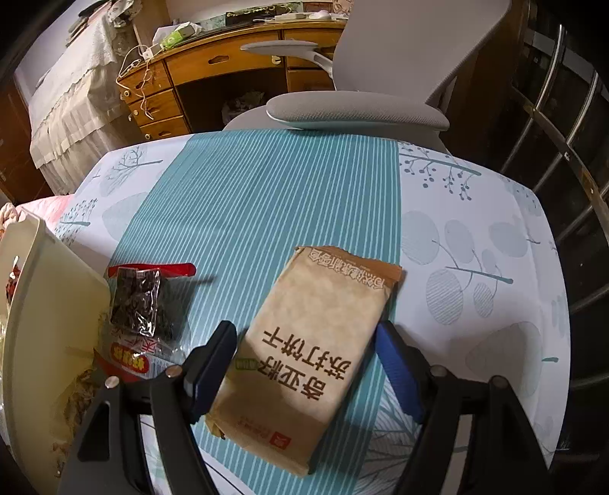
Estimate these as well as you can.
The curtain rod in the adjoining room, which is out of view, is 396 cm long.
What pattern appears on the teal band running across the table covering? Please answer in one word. Stripes
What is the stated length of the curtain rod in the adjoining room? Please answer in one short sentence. The curtain rod is 396 cm long.
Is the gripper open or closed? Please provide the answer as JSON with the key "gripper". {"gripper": "open"}
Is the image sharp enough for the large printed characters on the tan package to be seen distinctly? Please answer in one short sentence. Yes, the large printed characters are distinctly visible.
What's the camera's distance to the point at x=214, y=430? The depth is 92 millimetres.
